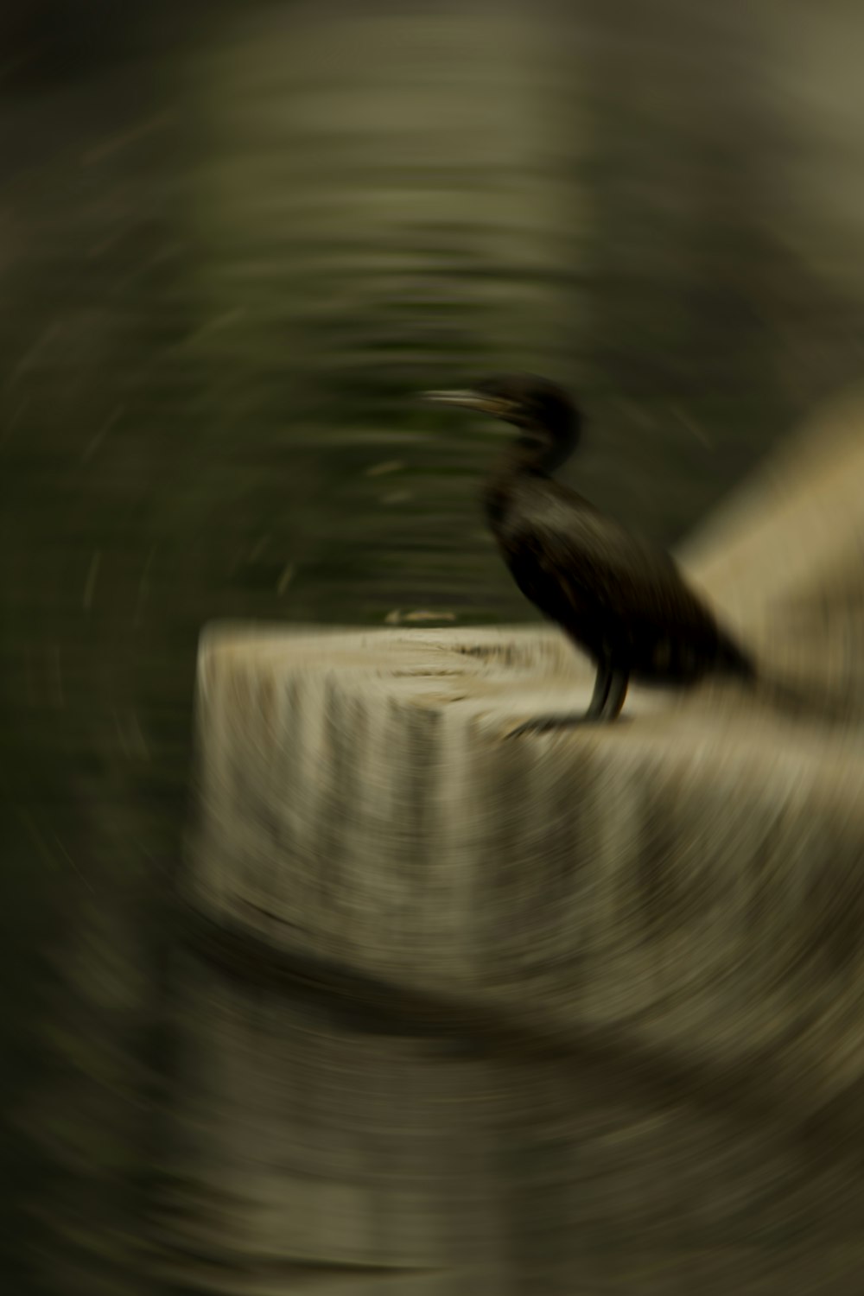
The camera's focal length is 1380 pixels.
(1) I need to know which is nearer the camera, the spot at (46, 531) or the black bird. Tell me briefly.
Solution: Should be the black bird.
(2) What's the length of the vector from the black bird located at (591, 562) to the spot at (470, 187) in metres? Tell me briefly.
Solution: My estimate is 0.60 m.
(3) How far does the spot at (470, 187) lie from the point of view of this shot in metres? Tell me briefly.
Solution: Its depth is about 1.55 m.
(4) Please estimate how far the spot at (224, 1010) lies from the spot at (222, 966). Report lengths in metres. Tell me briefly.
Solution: I get 0.07 m.
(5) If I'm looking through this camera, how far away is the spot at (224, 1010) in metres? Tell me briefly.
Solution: Depth: 1.71 m.
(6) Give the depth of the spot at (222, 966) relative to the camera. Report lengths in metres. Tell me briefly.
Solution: Somewhere near 1.69 m.
